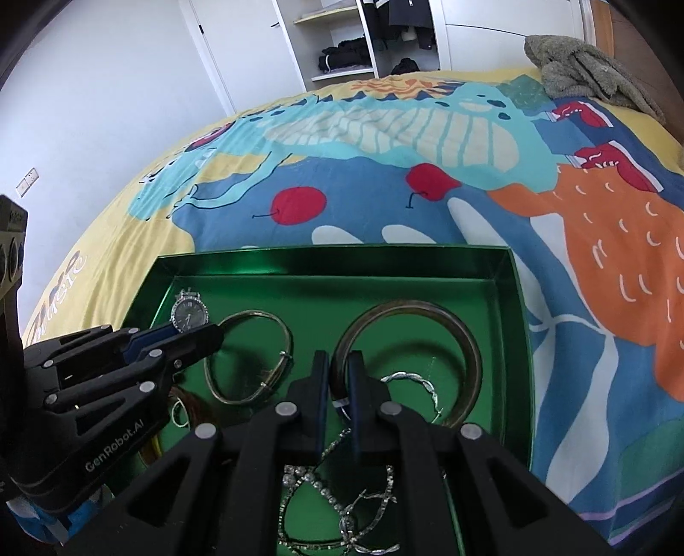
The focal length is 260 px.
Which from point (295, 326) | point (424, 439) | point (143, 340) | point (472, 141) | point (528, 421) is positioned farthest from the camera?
point (472, 141)

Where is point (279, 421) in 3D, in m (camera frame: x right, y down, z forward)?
(-0.018, 0.041, 0.072)

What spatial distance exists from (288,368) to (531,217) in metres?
0.212

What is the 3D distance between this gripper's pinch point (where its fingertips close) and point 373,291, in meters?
0.061

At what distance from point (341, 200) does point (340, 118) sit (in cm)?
25.6

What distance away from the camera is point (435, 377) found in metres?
0.133

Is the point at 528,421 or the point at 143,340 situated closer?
the point at 528,421

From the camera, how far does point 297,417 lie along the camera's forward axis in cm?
7.5

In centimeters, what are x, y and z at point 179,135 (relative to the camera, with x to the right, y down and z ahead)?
(-127.2, -122.0, 155.5)

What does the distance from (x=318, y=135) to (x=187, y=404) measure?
1.255ft

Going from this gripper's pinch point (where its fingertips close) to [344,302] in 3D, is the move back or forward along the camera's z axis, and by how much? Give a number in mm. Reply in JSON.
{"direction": "forward", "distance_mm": 45}

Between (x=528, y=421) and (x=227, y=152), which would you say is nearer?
(x=528, y=421)

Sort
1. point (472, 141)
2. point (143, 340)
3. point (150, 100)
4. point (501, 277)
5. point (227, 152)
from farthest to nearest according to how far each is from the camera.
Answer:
point (150, 100)
point (227, 152)
point (472, 141)
point (501, 277)
point (143, 340)

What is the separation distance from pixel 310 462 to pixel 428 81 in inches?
31.74

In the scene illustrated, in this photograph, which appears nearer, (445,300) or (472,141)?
(445,300)

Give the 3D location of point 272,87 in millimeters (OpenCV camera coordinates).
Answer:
(-526, -1603, 1592)

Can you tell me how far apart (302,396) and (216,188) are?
13.93 inches

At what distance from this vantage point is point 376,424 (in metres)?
0.075

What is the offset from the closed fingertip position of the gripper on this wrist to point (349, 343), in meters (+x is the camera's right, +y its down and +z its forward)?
(0.004, -0.011, -0.010)

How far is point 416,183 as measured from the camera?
21.8 centimetres

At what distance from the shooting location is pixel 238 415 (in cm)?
14.5

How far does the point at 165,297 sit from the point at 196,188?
22.8cm

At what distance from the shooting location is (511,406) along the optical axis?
0.341 feet

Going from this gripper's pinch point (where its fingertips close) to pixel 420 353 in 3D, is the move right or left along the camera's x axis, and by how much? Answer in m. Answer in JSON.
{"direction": "right", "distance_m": 0.047}

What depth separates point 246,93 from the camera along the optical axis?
1.686 m

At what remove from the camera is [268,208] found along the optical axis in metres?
0.261

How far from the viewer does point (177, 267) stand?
22.4cm
